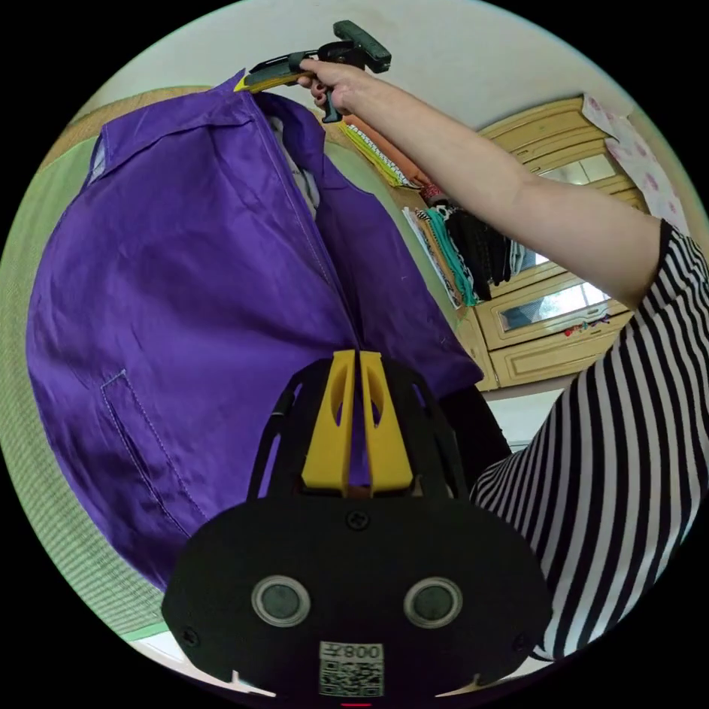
depth of the spot at pixel (523, 349)
(in meters) Round it. Leave out the unit.
1.2
Measure the spot at pixel (530, 370) to the spot at pixel (525, 286), straight line. (in meters) Round it. Leave out the unit.
0.6
which one is more distant the spot at pixel (530, 370) or the spot at pixel (407, 463)
spot at pixel (530, 370)
Measure how far the spot at pixel (527, 402) and the spot at pixel (489, 363) are from each other. (in meters) Round it. Leave out the unit.
0.4
Quick check: how far is the spot at pixel (523, 349) from the spot at pixel (493, 349)? (in meters) Round it. Leave out the unit.
0.2
